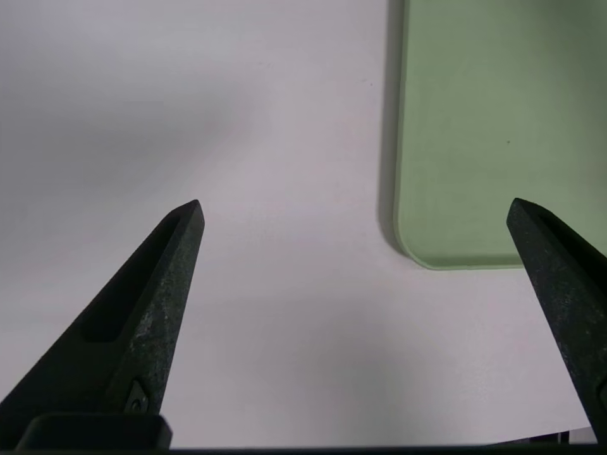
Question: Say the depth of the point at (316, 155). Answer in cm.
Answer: Around 24.8 cm.

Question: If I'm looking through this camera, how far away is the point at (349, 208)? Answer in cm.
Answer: I'd estimate 25.7 cm.

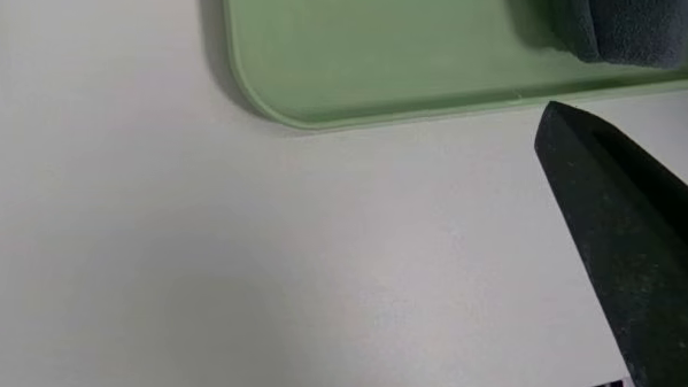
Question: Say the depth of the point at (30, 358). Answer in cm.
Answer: Around 26.9 cm.

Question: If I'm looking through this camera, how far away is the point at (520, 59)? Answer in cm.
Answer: I'd estimate 35.6 cm.

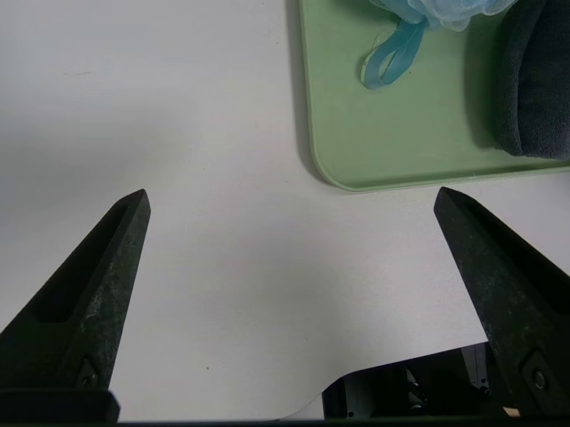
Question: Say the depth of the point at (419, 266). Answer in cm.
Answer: Around 31.4 cm.

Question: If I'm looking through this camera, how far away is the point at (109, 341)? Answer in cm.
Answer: I'd estimate 8.7 cm.

